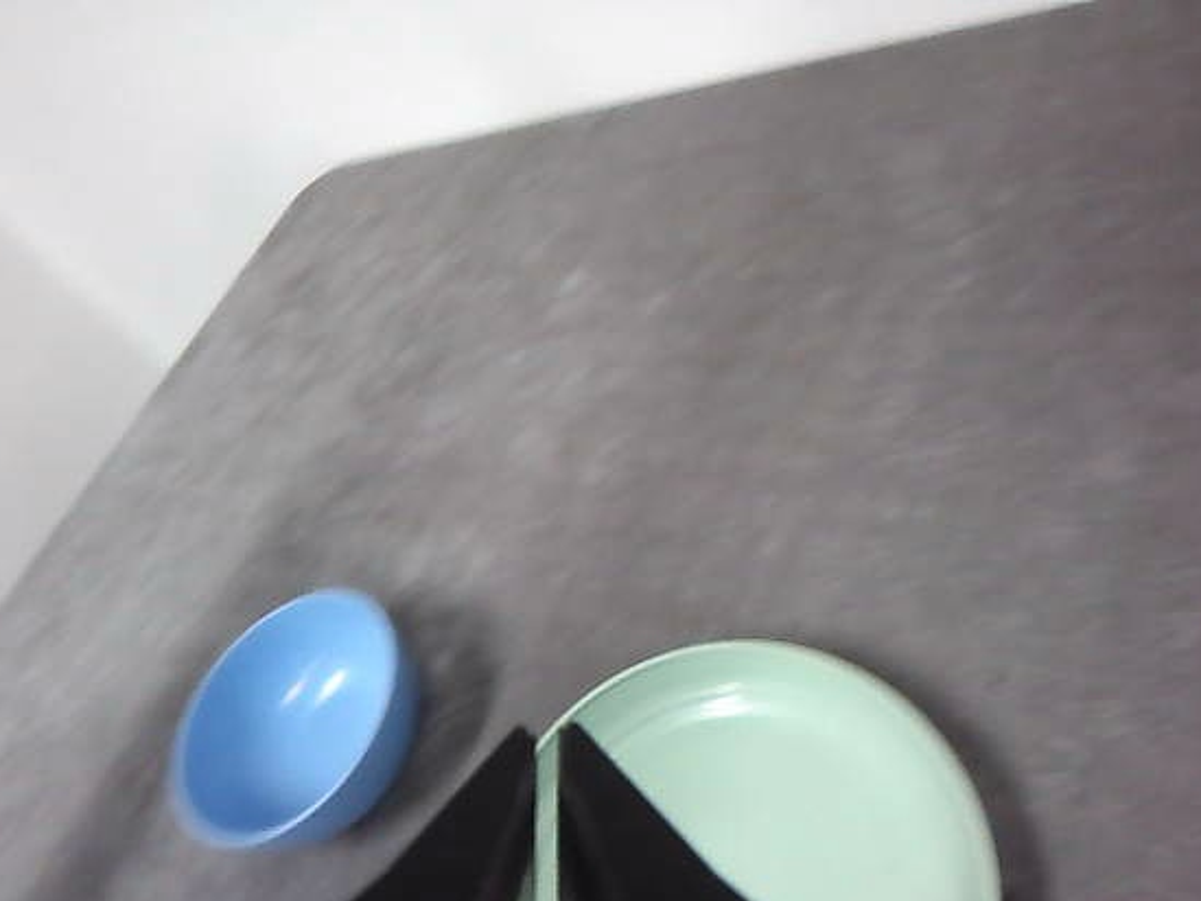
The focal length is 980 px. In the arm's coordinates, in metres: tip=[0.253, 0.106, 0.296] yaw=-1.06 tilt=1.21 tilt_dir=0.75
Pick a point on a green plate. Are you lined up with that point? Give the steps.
Green plate: at (786, 821)
Spot straight below the gripper: below the image
Gap right in the image ≈ -0.047 m
Gap up in the image ≈ 0.124 m
Image right, in the arm's axes = (cos(yaw), sin(yaw)) = (cos(-1.06), sin(-1.06)) = (0.489, -0.872)
Image up, in the arm's axes = (-sin(yaw), cos(yaw)) = (0.872, 0.489)
Move = gap right × image right + gap up × image up = -0.047 × (0.489, -0.872) + 0.124 × (0.872, 0.489) = (0.085, 0.102) m
New position = tip + move = (0.253, 0.106) + (0.085, 0.102) = (0.338, 0.208) m
Length of the move = √(0.085² + 0.102²) = 0.133 m
Lined up (within 0.02 m)? 0.133 ≥ 0.02, so no
